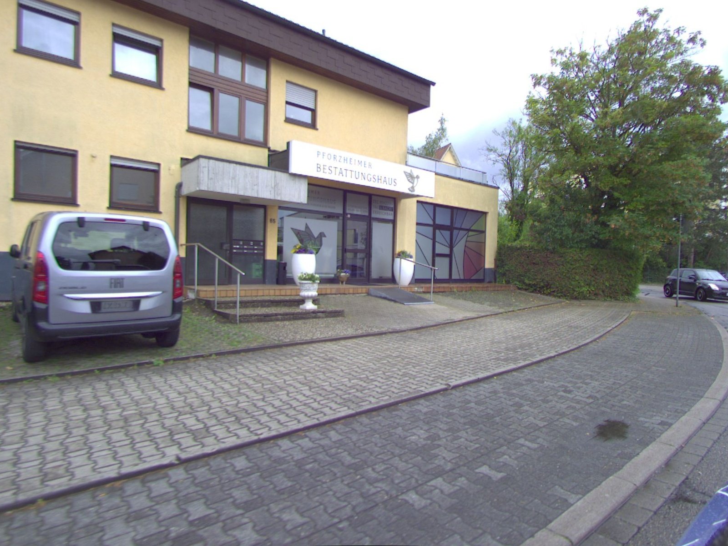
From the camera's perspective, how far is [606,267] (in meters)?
16.4

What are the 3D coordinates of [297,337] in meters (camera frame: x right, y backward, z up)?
(-1.07, -7.34, -1.01)

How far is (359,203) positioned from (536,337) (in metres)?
7.66

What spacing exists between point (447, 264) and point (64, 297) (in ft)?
45.0

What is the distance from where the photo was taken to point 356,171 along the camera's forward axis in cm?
1238

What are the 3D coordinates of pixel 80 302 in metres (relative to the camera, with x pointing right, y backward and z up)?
(-3.43, -5.51, -0.34)

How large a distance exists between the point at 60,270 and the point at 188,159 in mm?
5814

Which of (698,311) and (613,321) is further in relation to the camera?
(698,311)

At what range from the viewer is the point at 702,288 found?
68.8 ft

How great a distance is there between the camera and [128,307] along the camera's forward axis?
5.77 m

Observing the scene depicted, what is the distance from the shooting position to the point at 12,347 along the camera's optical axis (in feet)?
19.8

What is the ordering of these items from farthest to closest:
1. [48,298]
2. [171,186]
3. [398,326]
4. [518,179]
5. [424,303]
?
[518,179] → [424,303] → [171,186] → [398,326] → [48,298]

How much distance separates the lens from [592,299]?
16.5m

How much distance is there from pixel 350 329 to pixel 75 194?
6484mm

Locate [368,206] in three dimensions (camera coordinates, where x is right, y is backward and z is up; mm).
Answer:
(167, -14776, 2106)

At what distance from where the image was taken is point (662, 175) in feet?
56.0

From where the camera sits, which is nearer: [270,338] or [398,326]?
[270,338]

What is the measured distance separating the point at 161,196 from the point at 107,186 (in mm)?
1126

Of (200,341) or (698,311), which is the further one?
(698,311)

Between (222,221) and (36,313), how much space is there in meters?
6.56

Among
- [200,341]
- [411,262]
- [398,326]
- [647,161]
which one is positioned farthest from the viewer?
[647,161]

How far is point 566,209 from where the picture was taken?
58.9 ft

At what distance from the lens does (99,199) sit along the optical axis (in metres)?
9.78
